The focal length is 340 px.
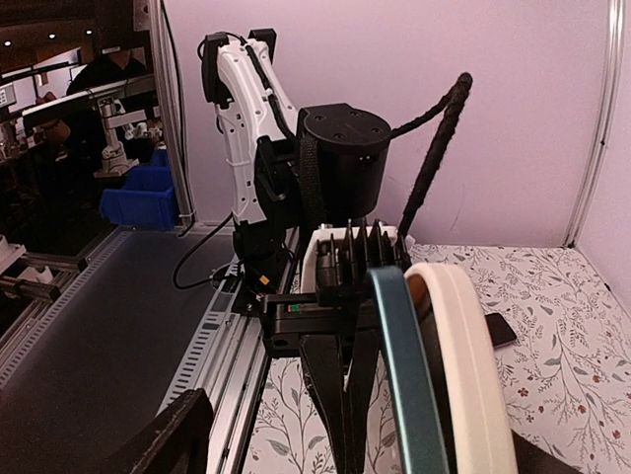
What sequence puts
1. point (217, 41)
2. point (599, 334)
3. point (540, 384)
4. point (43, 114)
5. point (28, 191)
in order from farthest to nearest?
point (28, 191)
point (43, 114)
point (599, 334)
point (540, 384)
point (217, 41)

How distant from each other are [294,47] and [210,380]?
0.627 m

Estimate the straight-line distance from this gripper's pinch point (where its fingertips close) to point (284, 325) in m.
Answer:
0.084

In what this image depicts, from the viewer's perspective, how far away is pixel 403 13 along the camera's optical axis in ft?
1.808

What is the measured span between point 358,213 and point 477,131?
584 mm

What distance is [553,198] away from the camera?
2.309ft

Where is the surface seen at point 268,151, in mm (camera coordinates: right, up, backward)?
(-43, 74, -291)

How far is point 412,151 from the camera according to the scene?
2.308ft

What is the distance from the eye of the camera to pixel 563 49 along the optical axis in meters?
0.523

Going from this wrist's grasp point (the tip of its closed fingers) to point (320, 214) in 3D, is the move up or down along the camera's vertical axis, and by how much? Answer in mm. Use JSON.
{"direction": "up", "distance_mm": 65}

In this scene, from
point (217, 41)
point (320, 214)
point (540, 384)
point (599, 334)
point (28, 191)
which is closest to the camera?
point (320, 214)

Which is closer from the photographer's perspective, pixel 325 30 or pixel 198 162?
pixel 325 30

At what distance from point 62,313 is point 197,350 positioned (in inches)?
13.47

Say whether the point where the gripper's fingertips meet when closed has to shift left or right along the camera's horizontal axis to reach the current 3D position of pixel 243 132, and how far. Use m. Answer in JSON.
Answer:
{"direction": "left", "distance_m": 0.107}

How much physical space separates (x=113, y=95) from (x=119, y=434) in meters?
0.757

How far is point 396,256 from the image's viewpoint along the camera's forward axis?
4.66 inches

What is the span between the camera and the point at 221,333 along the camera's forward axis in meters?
0.526

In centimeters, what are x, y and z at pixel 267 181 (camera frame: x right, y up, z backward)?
(-4.3, 4.7, -28.9)

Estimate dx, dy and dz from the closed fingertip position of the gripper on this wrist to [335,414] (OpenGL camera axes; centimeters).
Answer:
(0.8, -3.8, -6.0)

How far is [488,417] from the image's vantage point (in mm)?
54

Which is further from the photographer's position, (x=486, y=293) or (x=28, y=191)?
(x=28, y=191)

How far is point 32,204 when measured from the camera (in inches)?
103.04

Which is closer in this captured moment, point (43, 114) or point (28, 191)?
point (43, 114)

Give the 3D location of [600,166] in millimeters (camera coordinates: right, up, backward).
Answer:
(693, 167, -607)

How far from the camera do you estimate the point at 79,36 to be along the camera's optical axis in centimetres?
297.5

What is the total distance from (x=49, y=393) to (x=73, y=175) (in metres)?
3.609

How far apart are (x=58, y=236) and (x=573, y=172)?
3.499 metres
